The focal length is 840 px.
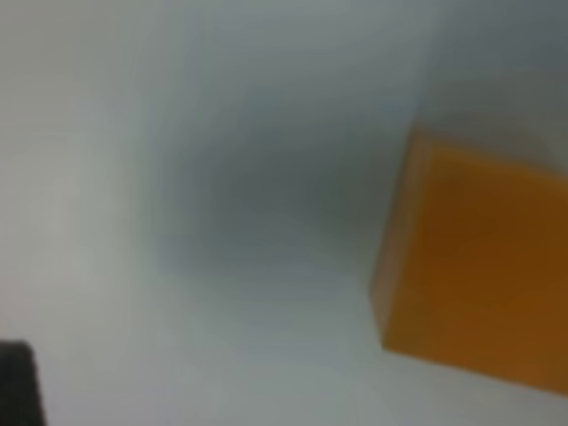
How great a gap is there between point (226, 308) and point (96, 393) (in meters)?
0.035

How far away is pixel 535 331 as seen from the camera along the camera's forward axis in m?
0.153

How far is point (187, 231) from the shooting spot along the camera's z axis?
193 mm

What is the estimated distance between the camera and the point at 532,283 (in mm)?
152

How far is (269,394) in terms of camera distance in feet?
0.648

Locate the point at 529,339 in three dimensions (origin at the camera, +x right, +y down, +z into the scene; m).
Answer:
(0.045, 0.023, 0.154)

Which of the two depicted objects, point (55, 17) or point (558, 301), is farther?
point (55, 17)

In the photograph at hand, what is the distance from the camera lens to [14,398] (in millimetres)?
114

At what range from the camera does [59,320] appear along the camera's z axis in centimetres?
19.7

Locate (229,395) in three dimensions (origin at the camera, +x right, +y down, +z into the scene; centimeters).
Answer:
(-1.2, 4.2, 19.8)

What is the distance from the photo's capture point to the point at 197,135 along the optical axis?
190 mm

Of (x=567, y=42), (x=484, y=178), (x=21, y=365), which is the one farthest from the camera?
(x=567, y=42)

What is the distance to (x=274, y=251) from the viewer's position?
0.632 ft

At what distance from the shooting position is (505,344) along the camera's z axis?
154 mm

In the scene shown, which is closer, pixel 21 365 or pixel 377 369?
pixel 21 365

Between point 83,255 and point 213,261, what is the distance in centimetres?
2.9

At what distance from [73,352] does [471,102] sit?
0.349 ft

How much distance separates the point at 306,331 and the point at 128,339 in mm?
41

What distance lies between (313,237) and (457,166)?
51mm

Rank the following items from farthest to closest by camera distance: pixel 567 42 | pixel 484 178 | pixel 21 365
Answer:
1. pixel 567 42
2. pixel 484 178
3. pixel 21 365

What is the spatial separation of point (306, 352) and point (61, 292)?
0.188 ft

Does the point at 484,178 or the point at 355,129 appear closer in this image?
the point at 484,178

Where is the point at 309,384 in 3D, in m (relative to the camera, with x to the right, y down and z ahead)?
(0.006, 0.039, 0.197)
